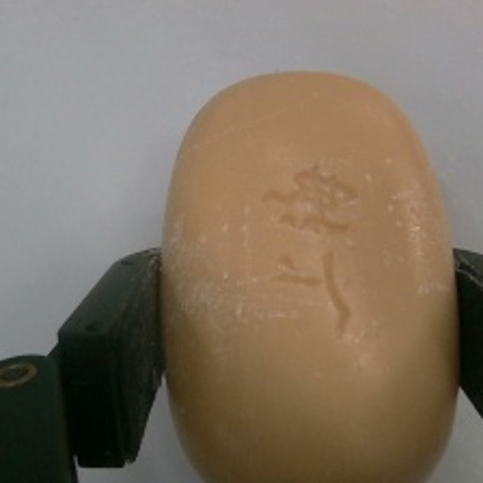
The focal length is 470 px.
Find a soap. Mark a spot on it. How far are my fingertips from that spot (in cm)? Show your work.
Where the fingertips would meet: at (303, 285), depth ≈ 11.2 cm
Soap: at (309, 302), depth ≈ 7.7 cm
Ahead = object depth − fingertip depth = 7.7 − 11.2 = -3.5 cm
Right of the fingertips ≈ -0.2 cm
Down from the fingertips ≈ 0.1 cm
Straight-line distance = √(ahead² + right² + down²) = √((-3.5)² + (-0.2)² + 0.1²) = 3.5 cm
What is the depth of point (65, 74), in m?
0.150
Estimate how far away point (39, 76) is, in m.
0.150
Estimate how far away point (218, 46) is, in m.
0.154
